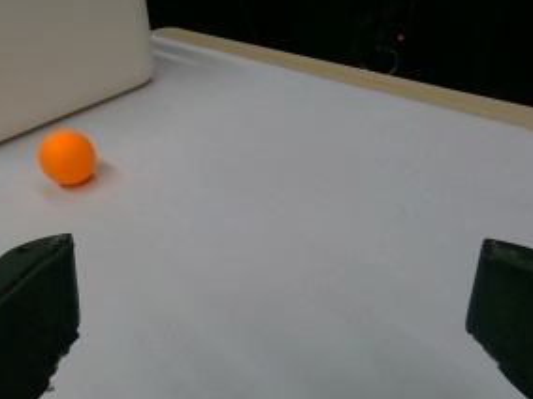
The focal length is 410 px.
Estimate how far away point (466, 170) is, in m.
0.29
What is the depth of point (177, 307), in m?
0.21
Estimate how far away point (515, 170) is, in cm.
28.3
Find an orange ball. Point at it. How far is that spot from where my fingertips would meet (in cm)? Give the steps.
Where the fingertips would meet: at (263, 242), depth ≈ 11.2 cm
Orange ball: at (66, 157), depth ≈ 29.1 cm
Ahead = object depth - fingertip depth = 29.1 - 11.2 = 17.9 cm
Right of the fingertips ≈ -12.6 cm
Down from the fingertips ≈ -5.0 cm
Distance = sqrt(ahead^2 + right^2 + down^2) = sqrt(17.9^2 + (-12.6)^2 + (-5.0)^2) = 22.5 cm
